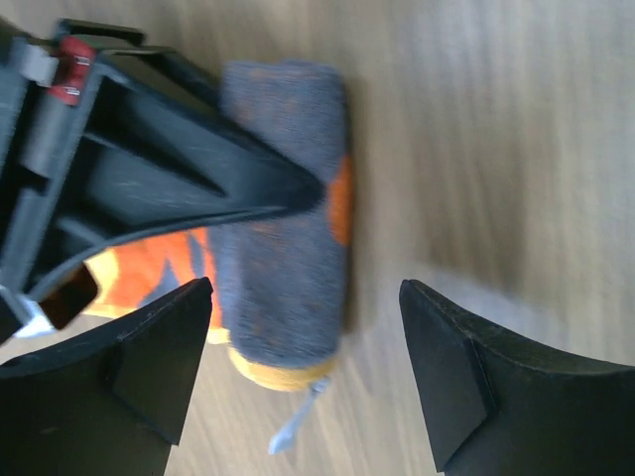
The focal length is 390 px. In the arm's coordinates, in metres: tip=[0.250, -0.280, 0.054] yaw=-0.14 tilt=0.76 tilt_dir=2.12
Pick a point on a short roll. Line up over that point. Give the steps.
Short roll: pixel (283, 288)
Where the gripper would land: (325, 272)
Error right in the picture ≈ -0.014 m
Error up in the picture ≈ -0.007 m
Picture right, in the arm's axes = (cos(yaw), sin(yaw)) = (cos(-0.14), sin(-0.14)) = (0.990, -0.140)
Picture up, in the arm's axes = (-sin(yaw), cos(yaw)) = (0.140, 0.990)
Move = error right × picture right + error up × picture up = -0.014 × (0.990, -0.140) + (-0.007) × (0.140, 0.990) = (-0.015, -0.005) m
New position = tip + move = (0.250, -0.280) + (-0.015, -0.005) = (0.235, -0.285) m
Distance to move = √((-0.015)² + (-0.005)²) = 0.016 m
Lined up before the move (within 0.02 m)? 0.016 < 0.02, so yes
